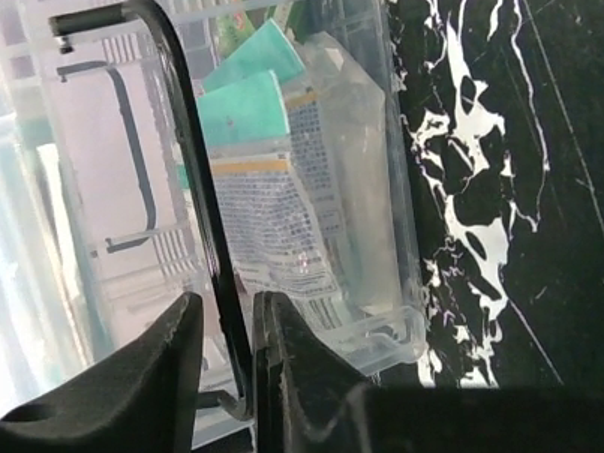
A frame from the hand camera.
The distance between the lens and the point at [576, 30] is 12.2 cm.
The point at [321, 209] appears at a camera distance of 19.3 cm.
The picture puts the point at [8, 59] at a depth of 13.8 cm.
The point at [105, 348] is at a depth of 16.1 cm.
